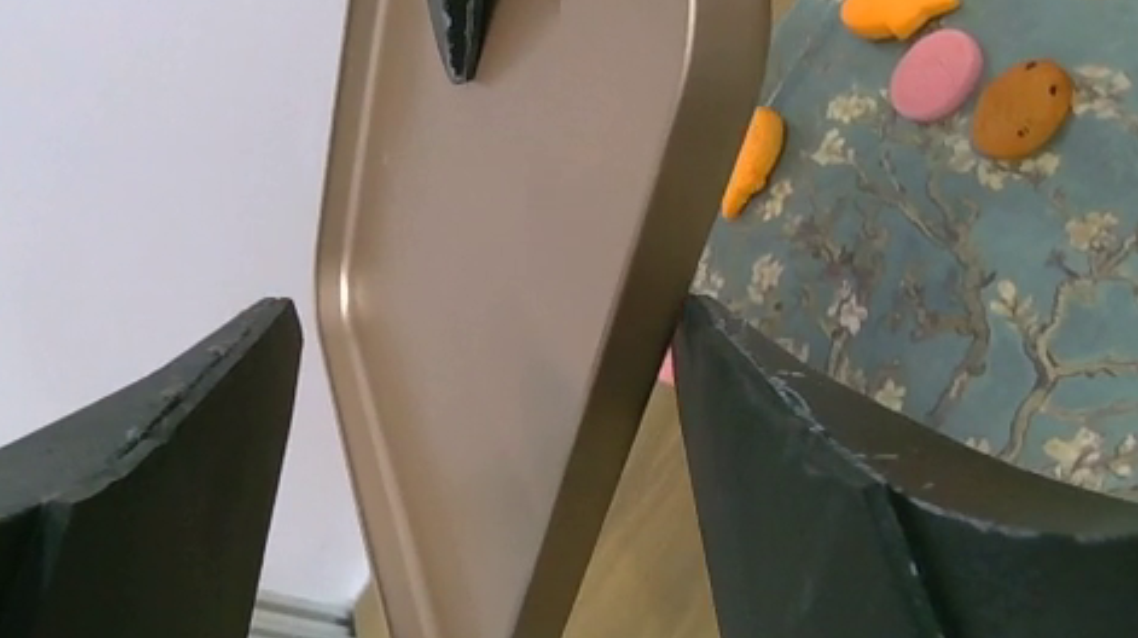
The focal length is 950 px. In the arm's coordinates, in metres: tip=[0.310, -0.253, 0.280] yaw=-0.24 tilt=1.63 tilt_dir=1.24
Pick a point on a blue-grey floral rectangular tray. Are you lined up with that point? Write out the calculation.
Blue-grey floral rectangular tray: pixel (1052, 310)
Where the gripper would land if lowered vertically: (590, 366)
Gap right in the picture ≈ -0.014 m, after correcting for the viewing angle (in raw pixels, the point is right of the landing spot)
Gap up in the picture ≈ 0.125 m
Picture right, in the arm's axes = (cos(yaw), sin(yaw)) = (cos(-0.24), sin(-0.24)) = (0.971, -0.238)
Picture up, in the arm's axes = (-sin(yaw), cos(yaw)) = (0.238, 0.971)
Move = gap right × picture right + gap up × picture up = -0.014 × (0.971, -0.238) + 0.125 × (0.238, 0.971) = (0.016, 0.125) m
Goal = tip + move = (0.310, -0.253) + (0.016, 0.125) = (0.326, -0.128) m
Distance to move = √(0.016² + 0.125²) = 0.126 m
Lined up (within 0.02 m)? 0.126 ≥ 0.02, so no
